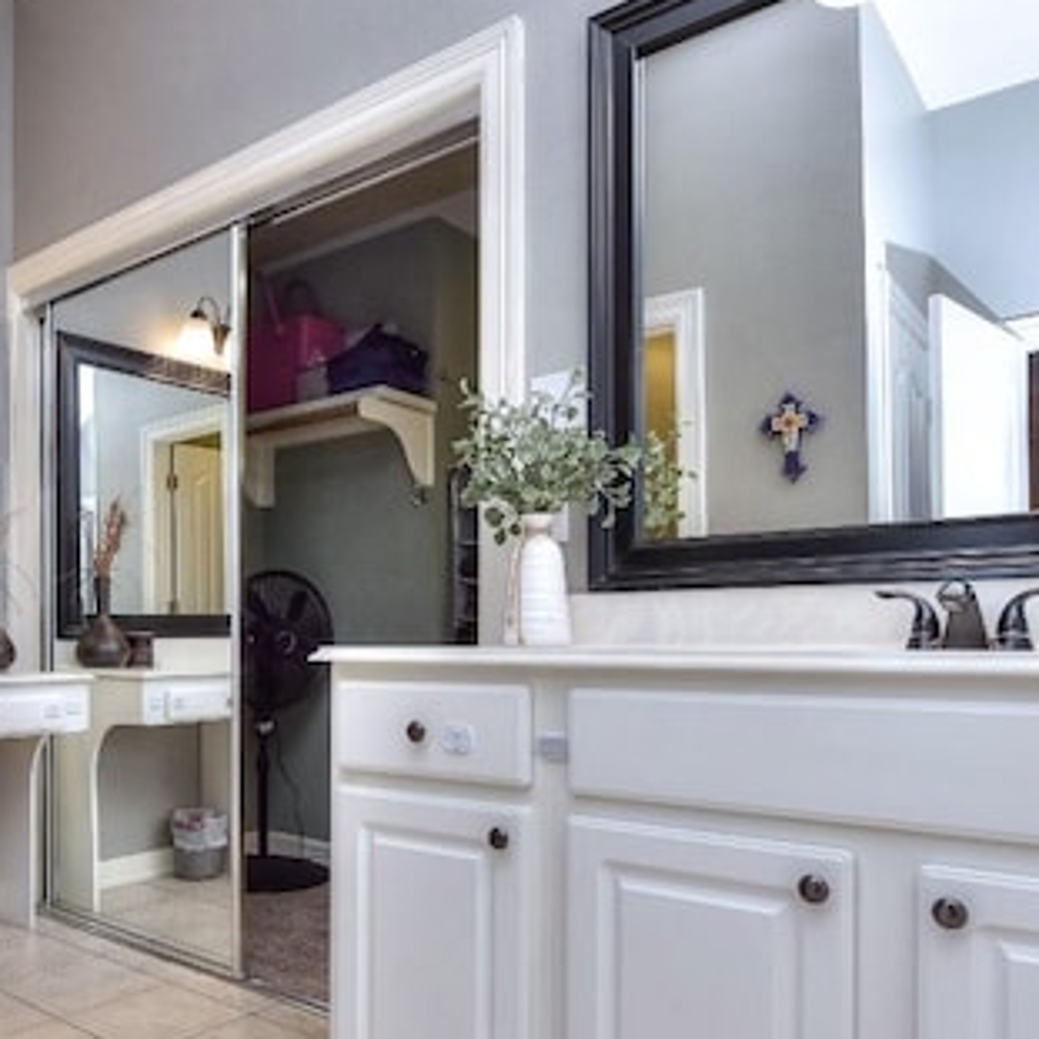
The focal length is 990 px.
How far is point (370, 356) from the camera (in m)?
3.666
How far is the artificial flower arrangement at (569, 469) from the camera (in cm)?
169.6
